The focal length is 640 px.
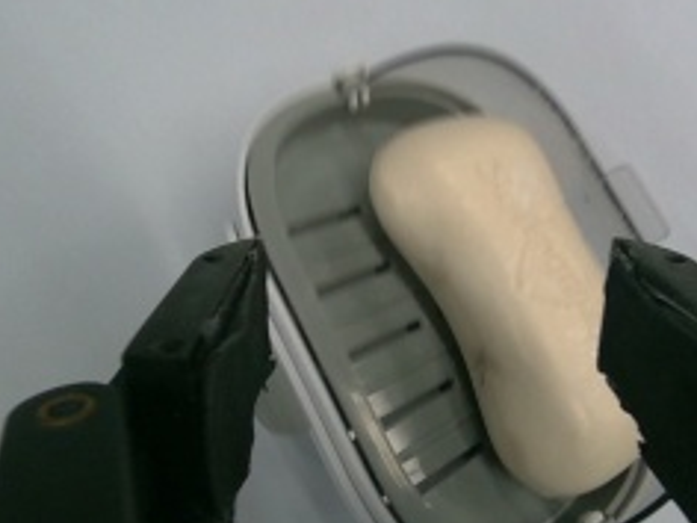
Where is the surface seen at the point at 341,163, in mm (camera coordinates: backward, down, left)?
(-170, -26, 2)

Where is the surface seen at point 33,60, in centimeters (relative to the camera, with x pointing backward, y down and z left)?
(-21.5, -6.6, 10.3)

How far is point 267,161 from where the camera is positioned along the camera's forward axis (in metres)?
0.159

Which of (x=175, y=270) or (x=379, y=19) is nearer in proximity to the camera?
(x=175, y=270)

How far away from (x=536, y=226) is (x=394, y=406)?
0.056 metres

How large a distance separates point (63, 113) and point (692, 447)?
0.666 feet

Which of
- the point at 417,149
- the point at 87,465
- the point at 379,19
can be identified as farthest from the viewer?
the point at 379,19

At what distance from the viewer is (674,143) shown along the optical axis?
21.4 centimetres

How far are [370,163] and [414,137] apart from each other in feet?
0.046

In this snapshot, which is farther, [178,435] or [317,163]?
[317,163]

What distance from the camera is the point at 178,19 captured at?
0.720 ft

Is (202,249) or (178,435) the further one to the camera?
(202,249)

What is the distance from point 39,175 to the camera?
8.10 inches

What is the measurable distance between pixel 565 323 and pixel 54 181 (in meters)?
0.159

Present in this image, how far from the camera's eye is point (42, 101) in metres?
0.211

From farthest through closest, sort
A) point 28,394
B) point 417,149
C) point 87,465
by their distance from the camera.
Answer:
point 28,394 > point 417,149 > point 87,465

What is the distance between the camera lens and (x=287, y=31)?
220mm

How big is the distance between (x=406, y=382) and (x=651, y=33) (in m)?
0.161

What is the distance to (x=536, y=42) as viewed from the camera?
222 millimetres

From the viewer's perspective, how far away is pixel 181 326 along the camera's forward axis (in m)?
0.075

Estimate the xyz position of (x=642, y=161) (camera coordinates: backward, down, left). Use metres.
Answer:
(-0.213, -0.034, -0.100)

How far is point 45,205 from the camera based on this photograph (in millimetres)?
204

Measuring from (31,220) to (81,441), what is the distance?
0.161 m
